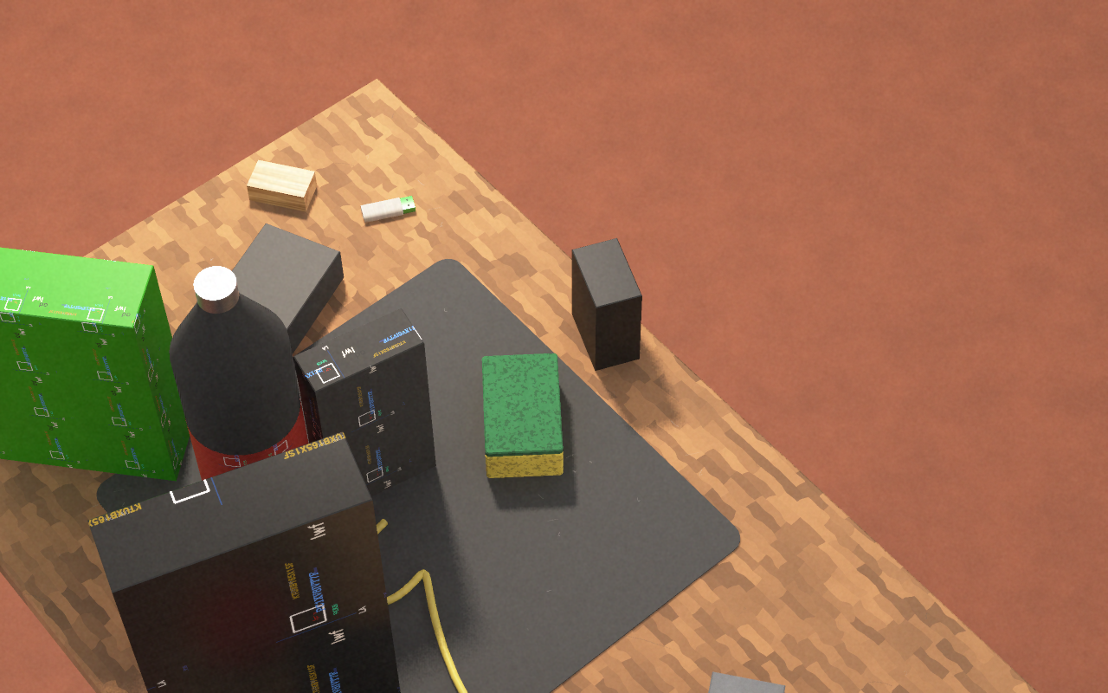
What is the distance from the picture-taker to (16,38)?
296.8 cm

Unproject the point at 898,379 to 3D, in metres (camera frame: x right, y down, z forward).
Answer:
(0.421, 0.041, 2.627)

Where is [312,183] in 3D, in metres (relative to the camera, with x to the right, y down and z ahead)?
(-0.219, -0.148, 1.953)

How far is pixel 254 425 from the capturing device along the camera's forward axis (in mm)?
1586

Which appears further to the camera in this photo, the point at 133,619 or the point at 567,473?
the point at 567,473

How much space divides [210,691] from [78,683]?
2.987 ft

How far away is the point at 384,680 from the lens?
1.635 m

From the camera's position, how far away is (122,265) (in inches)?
64.58

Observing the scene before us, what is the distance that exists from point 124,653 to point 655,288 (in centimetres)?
116.2

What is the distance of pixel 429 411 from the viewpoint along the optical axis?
172.1 centimetres

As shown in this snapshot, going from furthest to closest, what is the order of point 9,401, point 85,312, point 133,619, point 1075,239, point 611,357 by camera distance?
1. point 1075,239
2. point 611,357
3. point 9,401
4. point 85,312
5. point 133,619

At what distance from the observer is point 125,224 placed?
109.29 inches

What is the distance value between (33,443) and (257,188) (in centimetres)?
32.5

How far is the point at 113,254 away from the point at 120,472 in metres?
0.236

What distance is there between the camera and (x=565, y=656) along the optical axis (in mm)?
1687

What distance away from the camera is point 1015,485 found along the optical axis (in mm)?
2538
